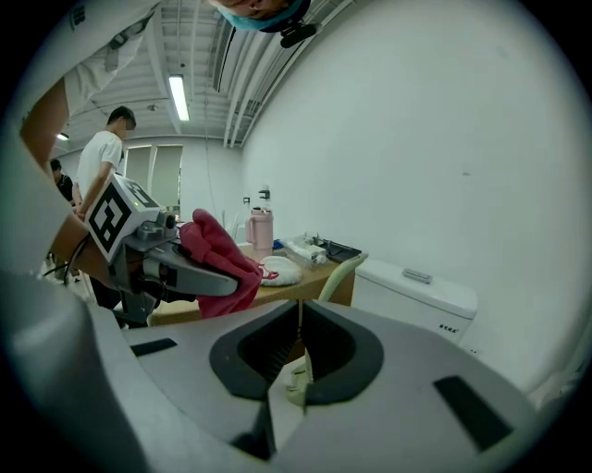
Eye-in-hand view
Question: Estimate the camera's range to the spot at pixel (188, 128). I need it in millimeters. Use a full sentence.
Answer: Measured from the camera, the spot at pixel (188, 128) is 2514 mm away.

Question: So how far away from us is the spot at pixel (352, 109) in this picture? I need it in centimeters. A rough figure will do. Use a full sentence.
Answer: The distance from the camera to the spot at pixel (352, 109) is 60 cm.

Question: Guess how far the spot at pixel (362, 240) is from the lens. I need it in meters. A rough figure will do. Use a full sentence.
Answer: In camera coordinates, the spot at pixel (362, 240) has a depth of 0.66 m.

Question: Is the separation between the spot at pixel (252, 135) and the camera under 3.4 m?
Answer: yep

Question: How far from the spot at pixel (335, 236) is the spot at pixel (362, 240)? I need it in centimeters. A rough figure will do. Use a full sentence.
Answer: The direct distance between the spot at pixel (362, 240) and the spot at pixel (335, 236) works out to 19 cm.

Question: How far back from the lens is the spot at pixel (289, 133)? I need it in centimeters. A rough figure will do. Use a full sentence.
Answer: The camera is separated from the spot at pixel (289, 133) by 122 cm.

